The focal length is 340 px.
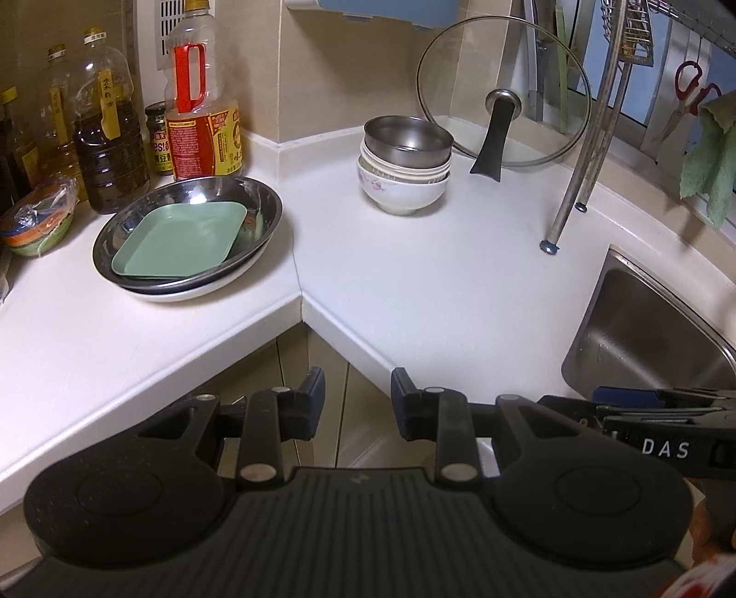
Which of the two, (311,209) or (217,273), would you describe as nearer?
(217,273)

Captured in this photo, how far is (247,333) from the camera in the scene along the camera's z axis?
0.30m

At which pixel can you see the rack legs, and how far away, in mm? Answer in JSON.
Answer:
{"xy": [550, 246], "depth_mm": 433}

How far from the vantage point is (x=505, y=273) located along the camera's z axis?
391 millimetres

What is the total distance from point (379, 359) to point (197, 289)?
171mm

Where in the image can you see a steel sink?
(653,331)

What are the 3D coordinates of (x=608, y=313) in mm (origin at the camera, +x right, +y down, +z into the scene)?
(485, 48, 530)

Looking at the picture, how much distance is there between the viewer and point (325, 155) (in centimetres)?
53.2

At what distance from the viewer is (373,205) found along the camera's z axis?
47.2 cm

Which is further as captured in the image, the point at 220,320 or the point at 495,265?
the point at 495,265

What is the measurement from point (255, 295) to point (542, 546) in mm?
320

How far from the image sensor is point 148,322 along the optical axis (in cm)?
28.6

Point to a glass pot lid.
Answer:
(502, 97)

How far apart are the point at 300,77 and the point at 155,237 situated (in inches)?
11.85

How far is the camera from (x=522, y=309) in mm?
347

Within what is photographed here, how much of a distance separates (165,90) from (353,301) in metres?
0.41

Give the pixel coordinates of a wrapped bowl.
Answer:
(39,221)

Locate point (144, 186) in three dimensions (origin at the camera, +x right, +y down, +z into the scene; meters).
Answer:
(-0.341, -0.165, 0.453)

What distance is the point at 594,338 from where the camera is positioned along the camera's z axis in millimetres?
566

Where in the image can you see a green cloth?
(711, 161)

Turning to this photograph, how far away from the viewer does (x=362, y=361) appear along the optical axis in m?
0.30

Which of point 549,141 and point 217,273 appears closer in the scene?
point 217,273
